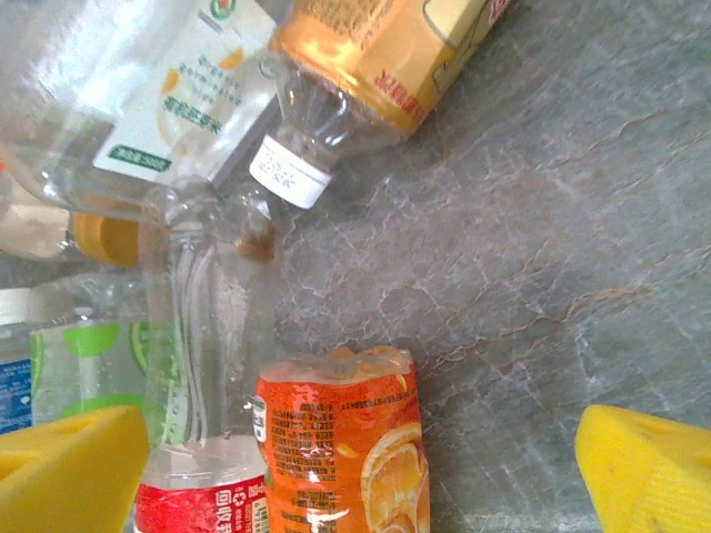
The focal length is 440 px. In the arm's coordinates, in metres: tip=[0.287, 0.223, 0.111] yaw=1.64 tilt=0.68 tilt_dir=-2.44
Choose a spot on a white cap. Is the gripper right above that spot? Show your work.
White cap: pixel (294, 180)
Going straight down, the gripper lands at: (459, 365)
Error right in the image ≈ -0.051 m
Error up in the image ≈ 0.072 m
Image right, in the arm's axes = (cos(yaw), sin(yaw)) = (cos(1.64), sin(1.64)) = (-0.069, 0.998)
Image up, in the arm's axes = (-sin(yaw), cos(yaw)) = (-0.998, -0.069)
Move = error right · image right + error up · image up = -0.051 · (-0.069, 0.998) + 0.072 · (-0.998, -0.069) = (-0.068, -0.056) m
New position = tip + move = (0.287, 0.223) + (-0.068, -0.056) = (0.219, 0.167) m
Distance to move = √((-0.068)² + (-0.056)²) = 0.088 m
Lined up (within 0.02 m)? 0.088 ≥ 0.02, so no
